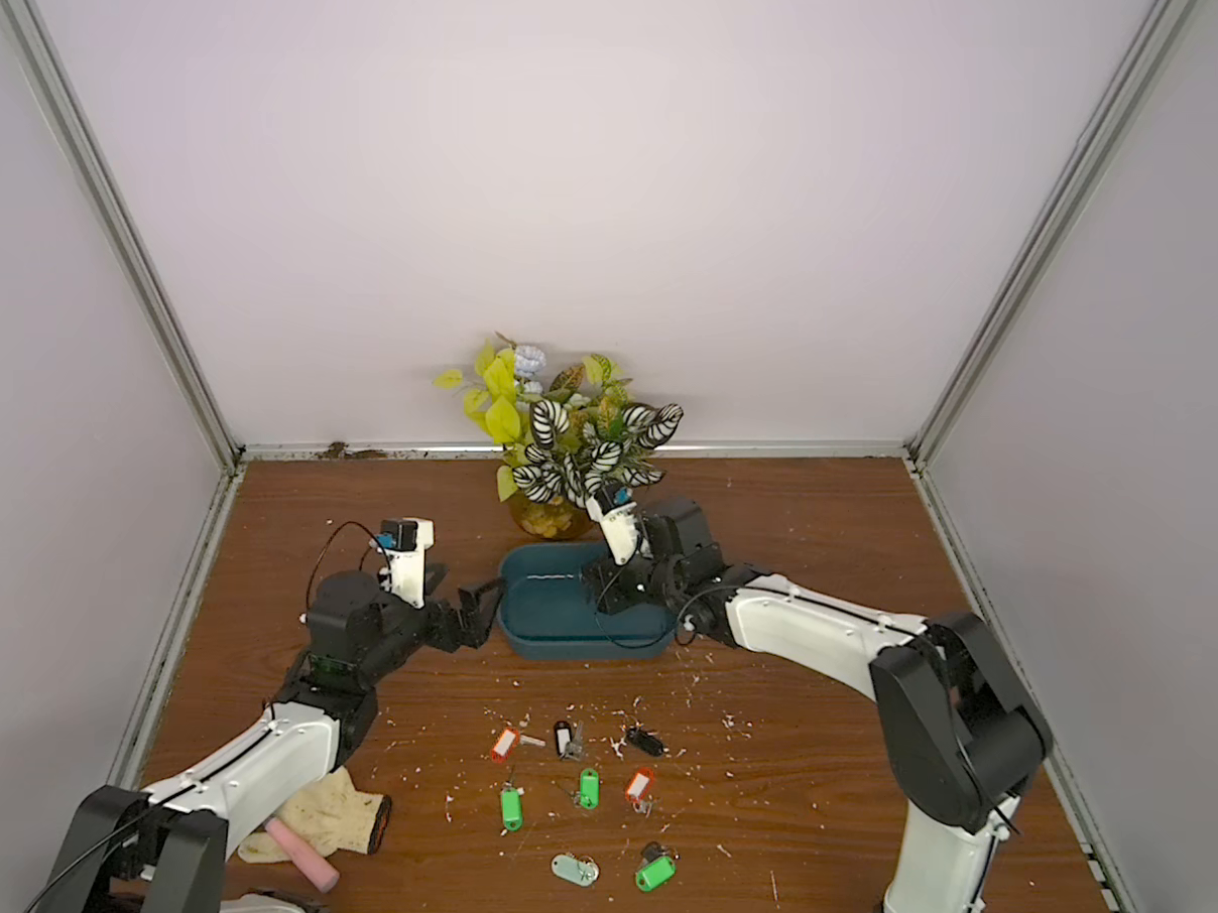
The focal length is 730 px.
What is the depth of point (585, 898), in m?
0.802
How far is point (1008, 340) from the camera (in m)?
1.057
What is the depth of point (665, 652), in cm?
100.1
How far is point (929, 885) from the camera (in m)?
0.597
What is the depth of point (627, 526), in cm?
85.2
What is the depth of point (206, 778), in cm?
50.5
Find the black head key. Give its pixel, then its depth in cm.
(641, 740), 91.3 cm
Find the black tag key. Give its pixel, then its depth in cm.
(566, 746), 90.9 cm
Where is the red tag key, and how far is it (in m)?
(638, 790), 0.873 m
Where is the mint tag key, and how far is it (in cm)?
(568, 867), 82.0 cm
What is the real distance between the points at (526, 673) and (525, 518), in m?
0.256
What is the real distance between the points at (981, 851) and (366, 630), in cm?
53.7
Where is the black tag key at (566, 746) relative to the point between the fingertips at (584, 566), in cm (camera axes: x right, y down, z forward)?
-2.5, 22.1, -4.0
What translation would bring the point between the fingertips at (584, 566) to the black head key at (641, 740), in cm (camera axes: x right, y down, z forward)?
6.9, 21.4, -3.7
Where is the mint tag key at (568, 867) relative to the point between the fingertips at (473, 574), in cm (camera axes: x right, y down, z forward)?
10.9, 32.5, -3.7
